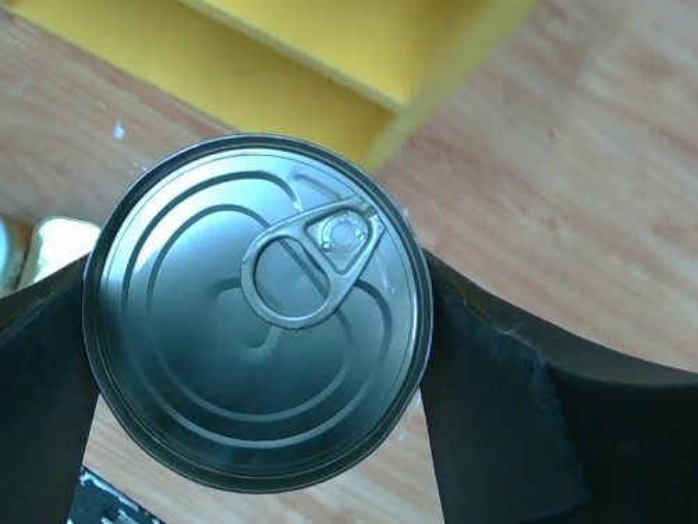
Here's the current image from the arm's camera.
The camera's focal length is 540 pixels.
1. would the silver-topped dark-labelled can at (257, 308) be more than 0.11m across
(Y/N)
N
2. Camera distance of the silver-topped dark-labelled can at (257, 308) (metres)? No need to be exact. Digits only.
0.11
